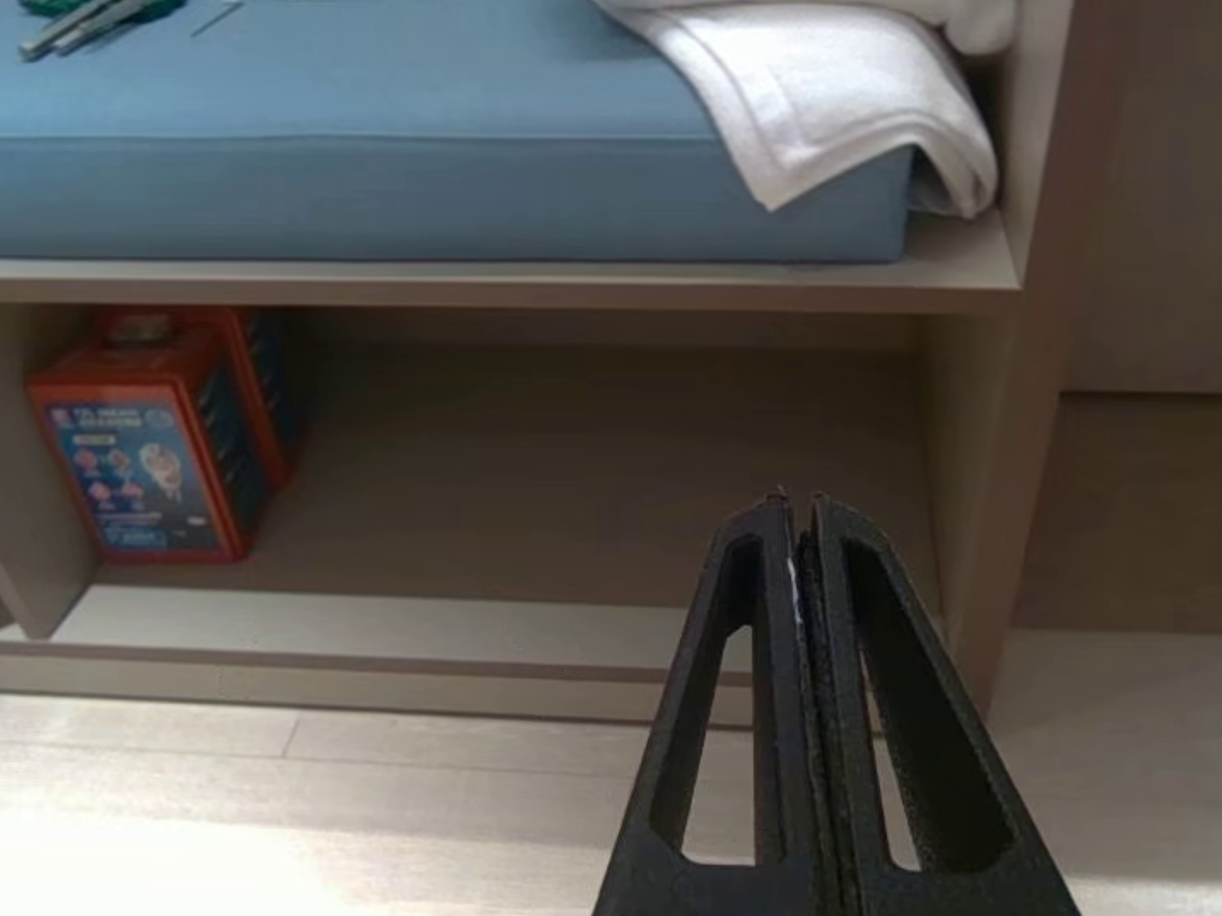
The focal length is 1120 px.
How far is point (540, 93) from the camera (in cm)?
68.0
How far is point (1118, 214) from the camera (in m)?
1.15
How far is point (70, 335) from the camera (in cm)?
96.7
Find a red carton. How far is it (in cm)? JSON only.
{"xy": [158, 441], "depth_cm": 94.1}
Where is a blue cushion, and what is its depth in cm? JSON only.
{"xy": [320, 144], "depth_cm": 67.4}
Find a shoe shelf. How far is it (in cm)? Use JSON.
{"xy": [491, 628], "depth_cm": 96.3}
